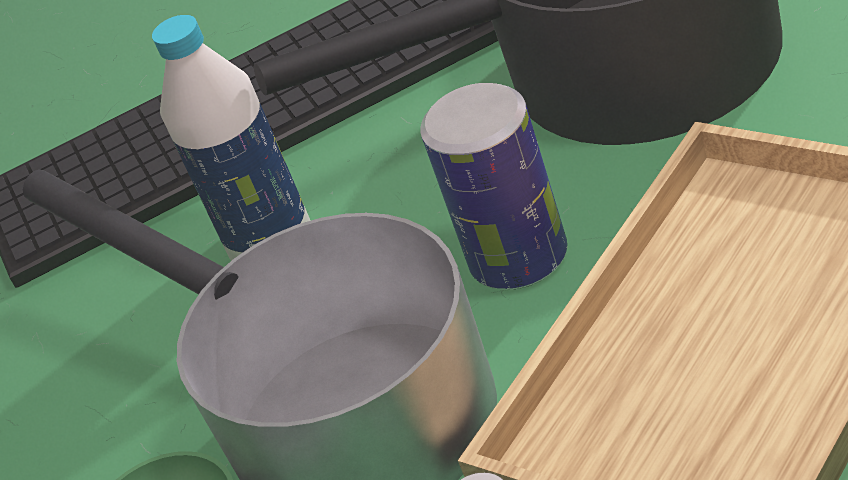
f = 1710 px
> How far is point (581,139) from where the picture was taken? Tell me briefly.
Around 117.8 cm.
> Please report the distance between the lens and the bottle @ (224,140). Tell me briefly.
Depth: 110.5 cm.
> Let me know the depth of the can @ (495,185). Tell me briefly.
102.7 cm.
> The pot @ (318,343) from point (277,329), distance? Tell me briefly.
Estimated: 3.4 cm.
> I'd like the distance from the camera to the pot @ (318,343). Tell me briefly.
109.5 cm.
